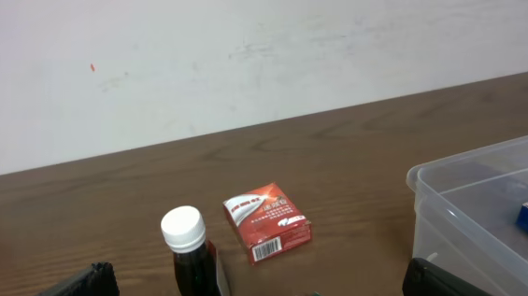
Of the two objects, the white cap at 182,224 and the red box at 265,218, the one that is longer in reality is the red box.
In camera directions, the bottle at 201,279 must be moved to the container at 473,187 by 0.242 meters right, 0.068 meters up and 0.046 meters forward.
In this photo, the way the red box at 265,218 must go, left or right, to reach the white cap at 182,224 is left.
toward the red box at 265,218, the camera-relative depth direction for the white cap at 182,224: farther
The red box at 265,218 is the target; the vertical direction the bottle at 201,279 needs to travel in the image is up.
